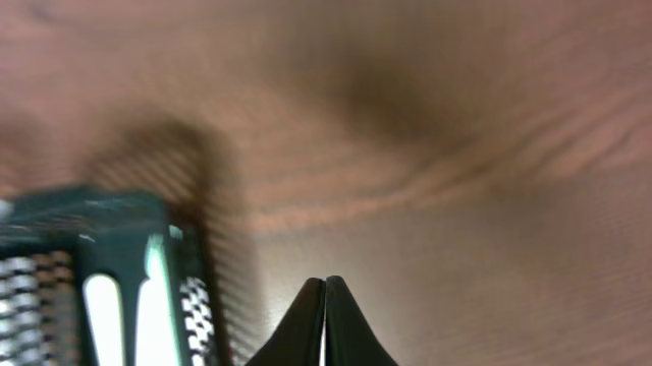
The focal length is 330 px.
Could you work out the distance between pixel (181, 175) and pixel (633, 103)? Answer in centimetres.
approx. 38.5 centimeters
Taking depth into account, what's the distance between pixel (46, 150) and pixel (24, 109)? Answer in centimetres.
approx. 4.3 centimeters
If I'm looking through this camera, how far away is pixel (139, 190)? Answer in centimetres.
approx. 28.2 centimeters
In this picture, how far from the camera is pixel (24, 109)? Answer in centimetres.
approx. 29.0 centimeters
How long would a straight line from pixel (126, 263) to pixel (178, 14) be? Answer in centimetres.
approx. 22.2 centimeters
